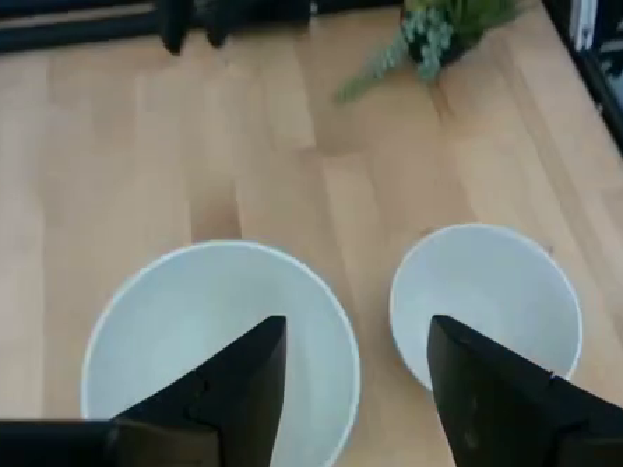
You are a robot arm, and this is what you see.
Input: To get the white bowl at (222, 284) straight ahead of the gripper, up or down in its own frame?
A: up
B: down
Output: B
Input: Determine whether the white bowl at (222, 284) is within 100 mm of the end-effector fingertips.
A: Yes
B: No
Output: B
